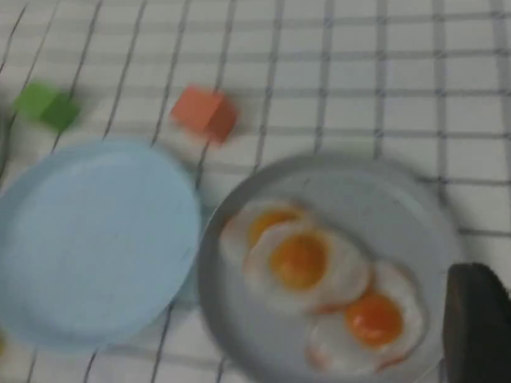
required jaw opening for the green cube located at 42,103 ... 1.3 inches
